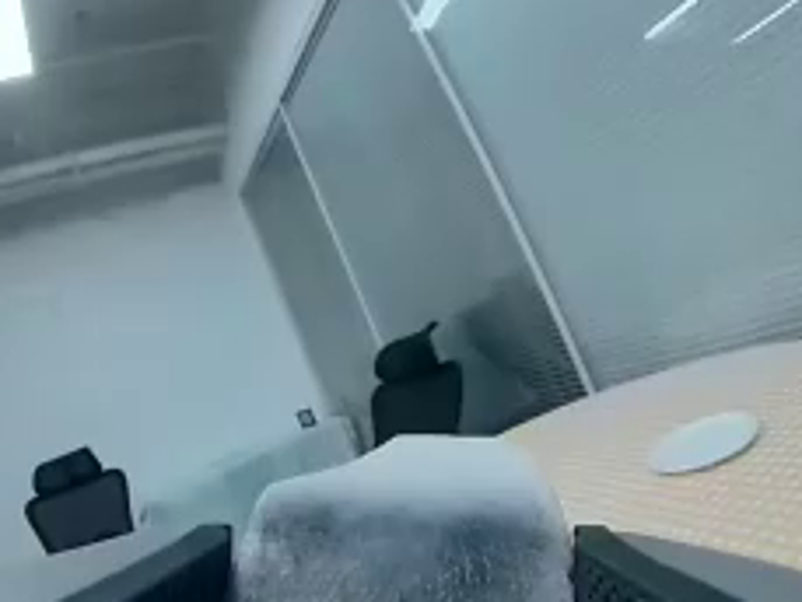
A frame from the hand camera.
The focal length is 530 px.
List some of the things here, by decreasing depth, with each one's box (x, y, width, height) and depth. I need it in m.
black office chair: [25, 448, 108, 105], 2.116 m
black office chair: [371, 322, 91, 122], 1.724 m
white round plate: [648, 413, 112, 63], 0.620 m

